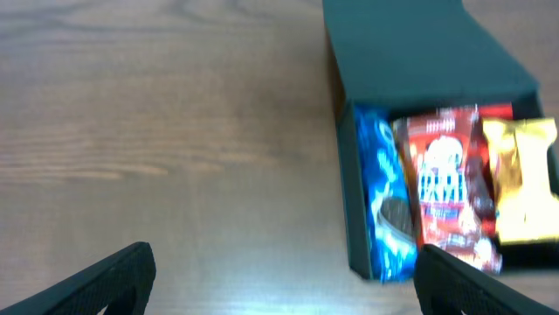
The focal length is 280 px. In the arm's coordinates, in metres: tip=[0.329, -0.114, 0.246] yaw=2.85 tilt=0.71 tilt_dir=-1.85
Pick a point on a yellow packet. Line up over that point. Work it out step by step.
Yellow packet: at (521, 139)
Where the gripper would land: (283, 238)
Gap right in the image ≈ 0.226 m
Gap up in the image ≈ 0.094 m
Image right, in the arm's axes = (cos(yaw), sin(yaw)) = (cos(2.85), sin(2.85)) = (-0.958, 0.287)
Image up, in the arm's axes = (-sin(yaw), cos(yaw)) = (-0.287, -0.958)
Move = gap right × image right + gap up × image up = 0.226 × (-0.958, 0.287) + 0.094 × (-0.287, -0.958) = (-0.243, -0.025) m
New position = tip + move = (0.329, -0.114) + (-0.243, -0.025) = (0.086, -0.139) m
Distance to move = √((-0.243)² + (-0.025)²) = 0.244 m
Already lined up (within 0.02 m)? 0.244 ≥ 0.02, so no
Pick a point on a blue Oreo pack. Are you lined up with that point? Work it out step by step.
Blue Oreo pack: at (389, 213)
Where the gripper would land: (283, 238)
Gap right in the image ≈ 0.097 m
Gap up in the image ≈ 0.025 m
Image right, in the arm's axes = (cos(yaw), sin(yaw)) = (cos(2.85), sin(2.85)) = (-0.958, 0.287)
Image up, in the arm's axes = (-sin(yaw), cos(yaw)) = (-0.287, -0.958)
Move = gap right × image right + gap up × image up = 0.097 × (-0.958, 0.287) + 0.025 × (-0.287, -0.958) = (-0.100, 0.004) m
New position = tip + move = (0.329, -0.114) + (-0.100, 0.004) = (0.229, -0.110) m
Distance to move = √((-0.100)² + 0.004²) = 0.100 m
Lined up (within 0.02 m)? 0.100 ≥ 0.02, so no
